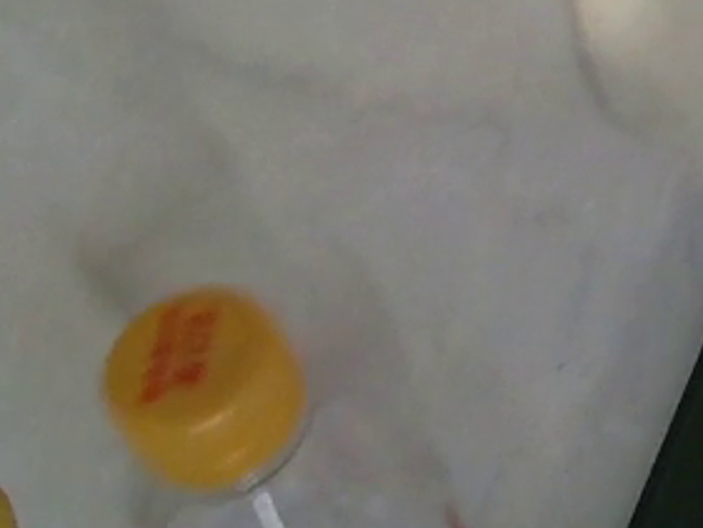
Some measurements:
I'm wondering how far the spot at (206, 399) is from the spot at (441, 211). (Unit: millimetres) 123
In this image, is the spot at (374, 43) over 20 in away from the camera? Nope.
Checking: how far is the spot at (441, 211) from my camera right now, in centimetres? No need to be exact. 26
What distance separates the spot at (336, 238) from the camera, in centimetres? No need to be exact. 23
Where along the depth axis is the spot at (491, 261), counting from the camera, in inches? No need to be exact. 11
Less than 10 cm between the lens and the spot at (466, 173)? Nope.
